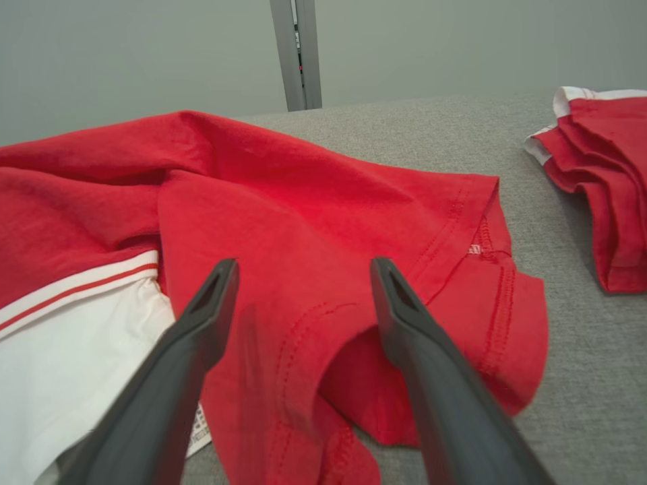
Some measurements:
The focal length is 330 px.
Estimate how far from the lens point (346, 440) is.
114 millimeters
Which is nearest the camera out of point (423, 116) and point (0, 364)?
point (0, 364)
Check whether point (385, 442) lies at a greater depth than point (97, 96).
no
